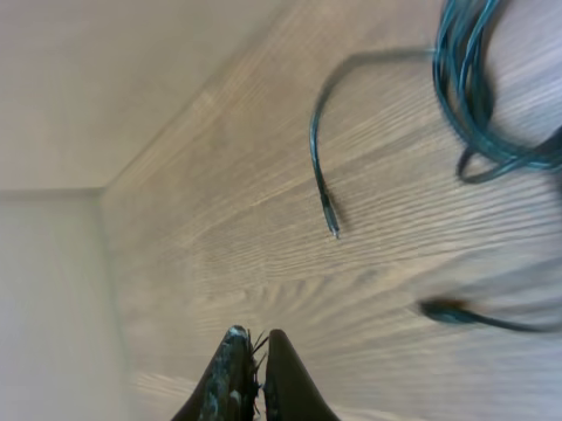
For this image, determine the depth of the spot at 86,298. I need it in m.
0.78m
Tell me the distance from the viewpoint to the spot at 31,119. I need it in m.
0.45m
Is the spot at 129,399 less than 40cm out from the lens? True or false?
false
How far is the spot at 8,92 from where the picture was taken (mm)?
381mm
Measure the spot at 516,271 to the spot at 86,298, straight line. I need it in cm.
79cm
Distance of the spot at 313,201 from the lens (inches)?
14in
